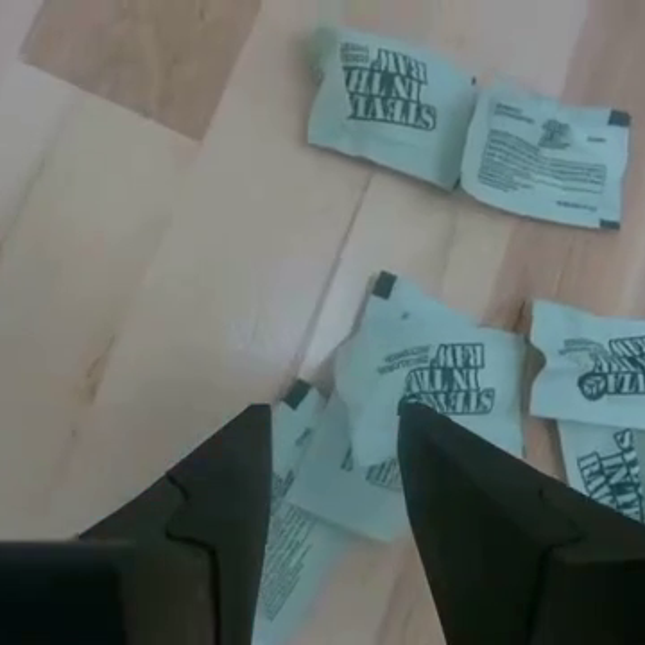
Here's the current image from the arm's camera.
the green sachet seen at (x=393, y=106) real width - 41 mm
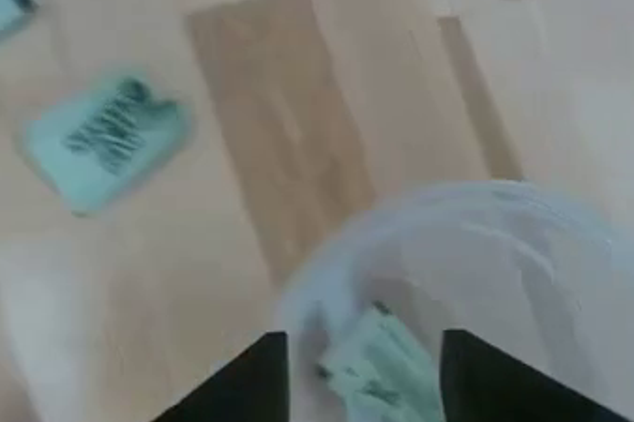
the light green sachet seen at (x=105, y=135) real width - 45 mm
